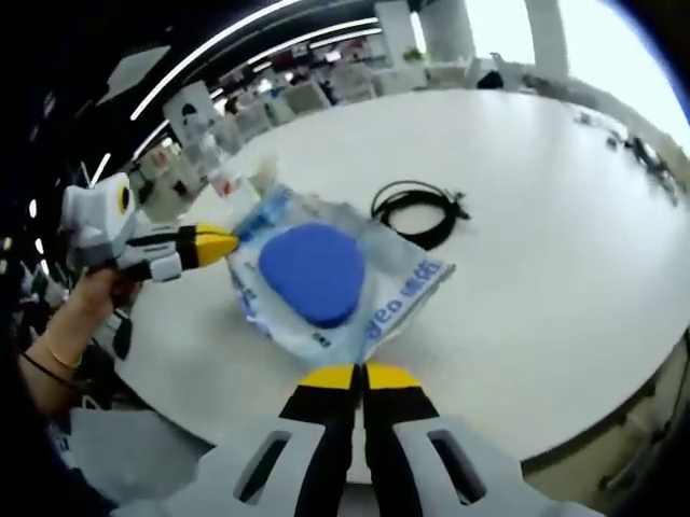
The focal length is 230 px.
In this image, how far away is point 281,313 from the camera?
165mm

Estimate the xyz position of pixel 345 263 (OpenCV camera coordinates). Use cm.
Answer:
(-0.7, 0.1, 16.7)

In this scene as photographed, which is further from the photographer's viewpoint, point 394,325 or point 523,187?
point 523,187

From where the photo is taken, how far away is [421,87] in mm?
2330

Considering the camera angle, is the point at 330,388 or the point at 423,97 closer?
the point at 330,388

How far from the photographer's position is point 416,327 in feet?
0.630

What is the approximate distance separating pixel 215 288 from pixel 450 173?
407 millimetres

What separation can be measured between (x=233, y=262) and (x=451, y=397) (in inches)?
9.12

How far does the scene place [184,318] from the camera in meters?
0.280

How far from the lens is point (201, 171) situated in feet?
7.614

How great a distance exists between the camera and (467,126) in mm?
440

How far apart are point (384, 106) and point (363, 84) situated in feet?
7.672

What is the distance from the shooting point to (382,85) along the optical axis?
228.8 cm

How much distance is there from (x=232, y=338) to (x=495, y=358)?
275 mm

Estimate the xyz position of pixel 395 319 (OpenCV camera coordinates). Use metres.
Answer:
(0.022, 0.031, 0.123)

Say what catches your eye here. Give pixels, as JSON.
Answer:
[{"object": "coiled black cable", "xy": [418, 210]}]

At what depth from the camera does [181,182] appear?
3381 millimetres

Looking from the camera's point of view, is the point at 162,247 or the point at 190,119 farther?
the point at 190,119
